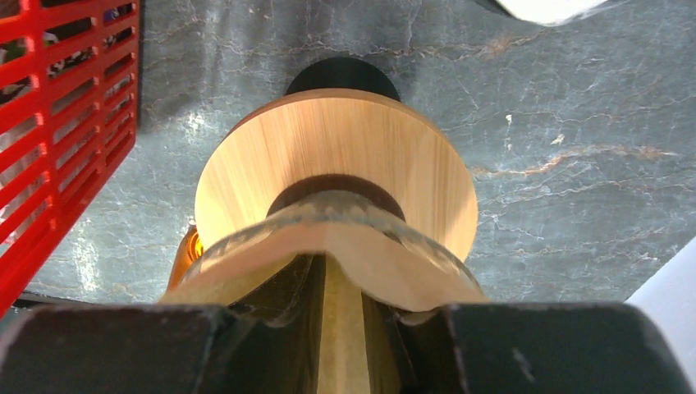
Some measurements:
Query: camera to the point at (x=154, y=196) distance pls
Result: 31.5 cm
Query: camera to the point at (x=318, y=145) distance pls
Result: 13.1 cm
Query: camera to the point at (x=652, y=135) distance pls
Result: 28.0 cm
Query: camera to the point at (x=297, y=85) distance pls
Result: 25.2 cm
